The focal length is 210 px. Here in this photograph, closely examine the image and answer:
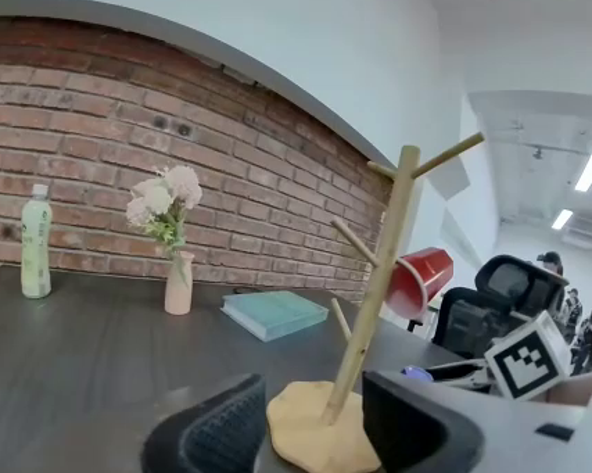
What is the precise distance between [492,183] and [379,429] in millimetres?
4080

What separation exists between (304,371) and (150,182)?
427mm

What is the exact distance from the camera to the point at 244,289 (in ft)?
2.294

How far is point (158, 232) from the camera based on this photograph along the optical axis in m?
0.329

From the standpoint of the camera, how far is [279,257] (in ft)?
2.656

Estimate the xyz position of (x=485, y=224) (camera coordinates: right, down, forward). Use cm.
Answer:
(287.7, -28.9, 251.6)

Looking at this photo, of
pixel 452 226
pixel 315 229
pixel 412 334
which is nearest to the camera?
pixel 412 334

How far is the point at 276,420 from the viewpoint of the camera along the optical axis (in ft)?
0.615

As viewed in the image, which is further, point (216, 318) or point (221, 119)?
point (221, 119)

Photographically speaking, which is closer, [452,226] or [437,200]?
[437,200]

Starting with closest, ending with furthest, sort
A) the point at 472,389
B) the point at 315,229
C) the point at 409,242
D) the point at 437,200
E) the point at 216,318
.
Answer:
the point at 472,389 < the point at 216,318 < the point at 315,229 < the point at 409,242 < the point at 437,200

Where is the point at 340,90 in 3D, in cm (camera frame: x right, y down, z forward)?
(15.0, -53.0, 68.4)

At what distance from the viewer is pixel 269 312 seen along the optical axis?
0.469 m

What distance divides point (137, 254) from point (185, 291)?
0.841ft

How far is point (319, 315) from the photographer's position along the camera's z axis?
0.545 metres

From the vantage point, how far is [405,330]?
0.628 meters

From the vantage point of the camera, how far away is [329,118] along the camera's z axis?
733 mm

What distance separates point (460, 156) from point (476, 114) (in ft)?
1.902

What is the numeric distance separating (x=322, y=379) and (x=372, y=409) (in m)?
0.268

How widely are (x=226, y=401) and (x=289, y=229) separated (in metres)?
0.758

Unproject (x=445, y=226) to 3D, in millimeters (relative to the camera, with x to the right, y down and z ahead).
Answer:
(1393, -128, 1702)

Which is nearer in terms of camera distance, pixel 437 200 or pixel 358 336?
pixel 358 336

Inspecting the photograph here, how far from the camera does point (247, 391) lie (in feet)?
0.257
